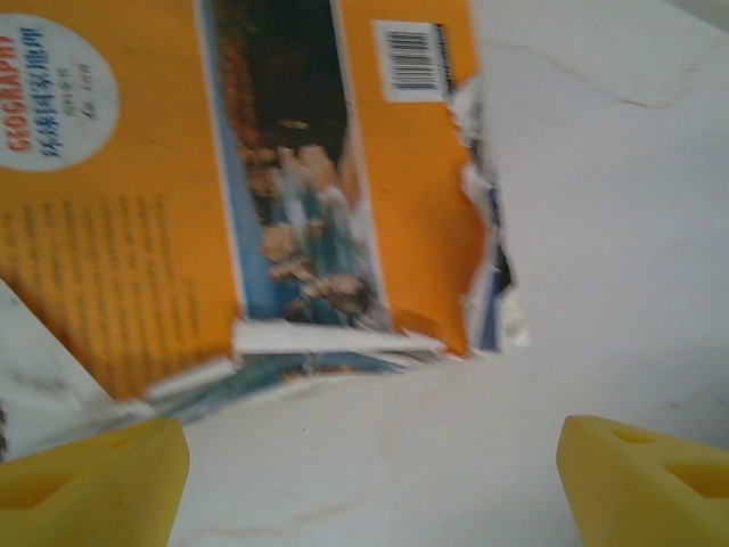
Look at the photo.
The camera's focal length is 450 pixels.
From the lens, the point at (664, 385) is about 248 mm away.
Looking at the point at (106, 525) and the book at (114, 229), the camera sits closer to the point at (106, 525).
Of the point at (148, 34) and the point at (687, 143), the one in front from the camera's view is the point at (148, 34).
Looking through the camera, the point at (701, 440) is about 258 mm away.
